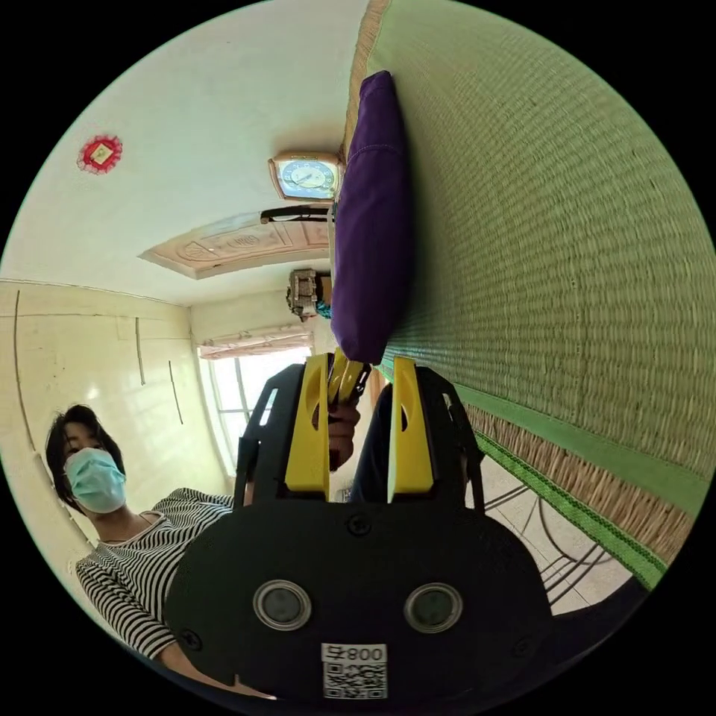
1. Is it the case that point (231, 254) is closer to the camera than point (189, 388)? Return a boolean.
true
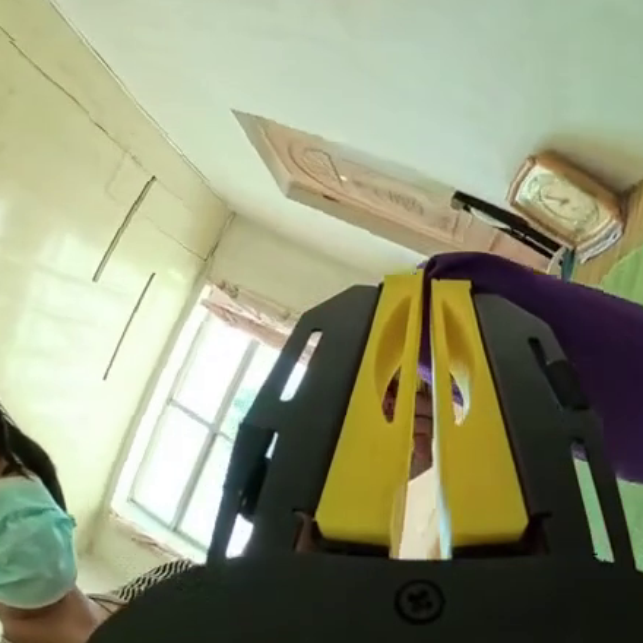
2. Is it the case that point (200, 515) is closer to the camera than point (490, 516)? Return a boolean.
false
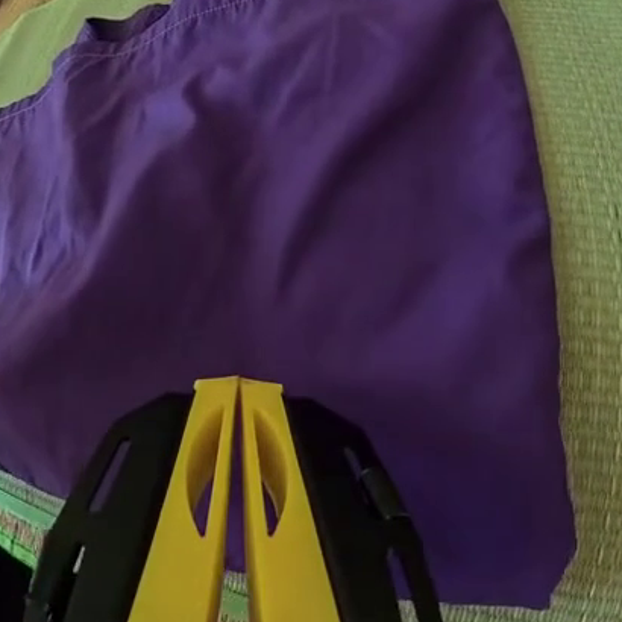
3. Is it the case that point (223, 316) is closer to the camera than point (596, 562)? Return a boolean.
false
